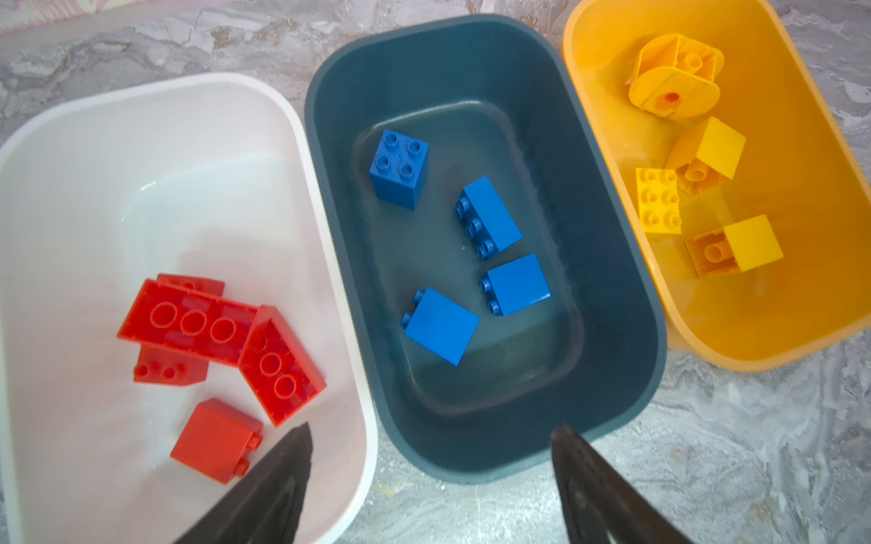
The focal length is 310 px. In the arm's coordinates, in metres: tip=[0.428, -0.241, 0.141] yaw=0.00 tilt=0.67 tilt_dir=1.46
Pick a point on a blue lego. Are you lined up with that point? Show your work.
Blue lego: at (440, 325)
Spot straight below the gripper: (414, 382)
Error right in the image ≈ 0.015 m
Error up in the image ≈ 0.035 m
Image right, in the arm's axes = (cos(yaw), sin(yaw)) = (cos(0.00), sin(0.00)) = (1.000, 0.000)
Image up, in the arm's axes = (-sin(yaw), cos(yaw)) = (0.000, 1.000)
Move = error right × image right + error up × image up = 0.015 × (1.000, 0.000) + 0.035 × (0.000, 1.000) = (0.015, 0.035) m
New position = tip + move = (0.428, -0.241) + (0.015, 0.035) = (0.443, -0.206) m
Distance to move = √(0.015² + 0.035²) = 0.038 m
Lined up (within 0.02 m)? 0.038 ≥ 0.02, so no
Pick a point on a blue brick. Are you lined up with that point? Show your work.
Blue brick: at (482, 212)
Spot straight below the gripper: (414, 382)
Error right in the image ≈ 0.044 m
Error up in the image ≈ 0.105 m
Image right, in the arm's axes = (cos(yaw), sin(yaw)) = (cos(0.00), sin(0.00)) = (1.000, 0.000)
Image up, in the arm's axes = (-sin(yaw), cos(yaw)) = (0.000, 1.000)
Move = error right × image right + error up × image up = 0.044 × (1.000, 0.000) + 0.105 × (0.000, 1.000) = (0.044, 0.105) m
New position = tip + move = (0.428, -0.241) + (0.044, 0.105) = (0.472, -0.136) m
Distance to move = √(0.044² + 0.105²) = 0.114 m
Lined up (within 0.02 m)? 0.114 ≥ 0.02, so no
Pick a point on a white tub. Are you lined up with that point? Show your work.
White tub: at (155, 178)
Spot straight below the gripper: (414, 382)
Error right in the image ≈ -0.185 m
Error up in the image ≈ 0.134 m
Image right, in the arm's axes = (cos(yaw), sin(yaw)) = (cos(0.00), sin(0.00)) = (1.000, 0.000)
Image up, in the arm's axes = (-sin(yaw), cos(yaw)) = (0.000, 1.000)
Move = error right × image right + error up × image up = -0.185 × (1.000, 0.000) + 0.134 × (0.000, 1.000) = (-0.185, 0.134) m
New position = tip + move = (0.428, -0.241) + (-0.185, 0.134) = (0.243, -0.107) m
Distance to move = √((-0.185)² + 0.134²) = 0.228 m
Lined up (within 0.02 m)? 0.228 ≥ 0.02, so no
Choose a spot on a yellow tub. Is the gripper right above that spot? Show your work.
Yellow tub: at (757, 318)
Spot straight below the gripper: (414, 382)
Error right in the image ≈ 0.250 m
Error up in the image ≈ 0.038 m
Image right, in the arm's axes = (cos(yaw), sin(yaw)) = (cos(0.00), sin(0.00)) = (1.000, 0.000)
Image up, in the arm's axes = (-sin(yaw), cos(yaw)) = (0.000, 1.000)
Move = error right × image right + error up × image up = 0.250 × (1.000, 0.000) + 0.038 × (0.000, 1.000) = (0.250, 0.038) m
New position = tip + move = (0.428, -0.241) + (0.250, 0.038) = (0.678, -0.203) m
Distance to move = √(0.250² + 0.038²) = 0.253 m
Lined up (within 0.02 m)? 0.253 ≥ 0.02, so no
